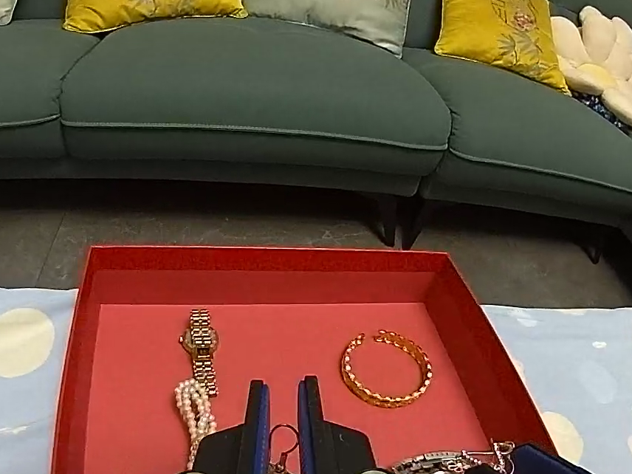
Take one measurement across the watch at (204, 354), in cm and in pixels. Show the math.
Real size ≈ 4.4 cm
Endpoints: (189, 315), (216, 383)
Size in the image = √((216 - 189)² + (383 - 315)²) = 73 px
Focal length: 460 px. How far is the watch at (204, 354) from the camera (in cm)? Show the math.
Distance from the camera = focal length × real size / size in the image = 460 × 4.4 / 73 = 27.7 cm
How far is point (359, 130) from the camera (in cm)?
75.0
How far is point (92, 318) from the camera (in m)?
0.253
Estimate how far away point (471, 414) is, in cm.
26.6
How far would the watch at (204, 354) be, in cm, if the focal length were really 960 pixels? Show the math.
Distance from the camera = focal length × real size / size in the image = 960 × 4.4 / 73 = 57.9 cm
